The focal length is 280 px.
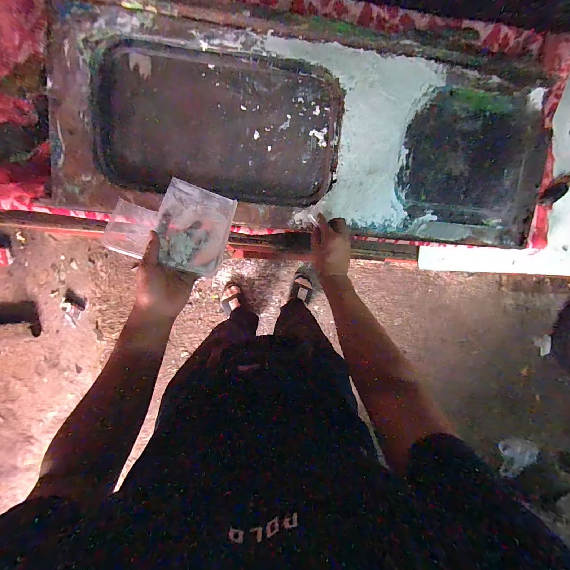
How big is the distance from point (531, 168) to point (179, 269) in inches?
29.68

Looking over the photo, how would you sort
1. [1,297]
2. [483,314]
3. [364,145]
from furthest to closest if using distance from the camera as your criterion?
[483,314]
[1,297]
[364,145]

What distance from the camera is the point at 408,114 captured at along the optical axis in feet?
1.84

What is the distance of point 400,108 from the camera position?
21.88 inches

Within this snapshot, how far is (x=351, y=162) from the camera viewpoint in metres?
0.56

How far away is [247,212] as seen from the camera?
1.803 feet

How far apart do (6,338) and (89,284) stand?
470 mm

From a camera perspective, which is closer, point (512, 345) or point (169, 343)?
point (169, 343)

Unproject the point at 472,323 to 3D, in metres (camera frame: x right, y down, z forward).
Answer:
(0.979, 0.195, 1.479)

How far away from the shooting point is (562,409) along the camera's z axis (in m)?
1.48

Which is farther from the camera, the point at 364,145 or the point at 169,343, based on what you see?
the point at 169,343

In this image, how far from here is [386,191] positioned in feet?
1.93

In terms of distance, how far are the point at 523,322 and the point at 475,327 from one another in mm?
255

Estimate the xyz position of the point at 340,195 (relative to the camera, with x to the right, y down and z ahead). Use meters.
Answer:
(0.115, -0.187, 0.572)

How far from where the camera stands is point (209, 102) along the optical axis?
52.4cm

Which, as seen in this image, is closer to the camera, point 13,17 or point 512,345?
point 13,17

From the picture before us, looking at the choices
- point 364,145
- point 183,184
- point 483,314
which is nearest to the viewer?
point 183,184

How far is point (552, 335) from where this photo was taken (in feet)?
4.93

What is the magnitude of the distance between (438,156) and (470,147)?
0.225ft

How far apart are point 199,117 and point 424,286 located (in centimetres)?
127.1

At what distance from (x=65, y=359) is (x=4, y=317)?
12.04 inches

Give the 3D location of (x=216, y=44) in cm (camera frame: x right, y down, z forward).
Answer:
(-12.5, -43.7, 48.8)

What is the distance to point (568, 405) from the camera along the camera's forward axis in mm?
1466
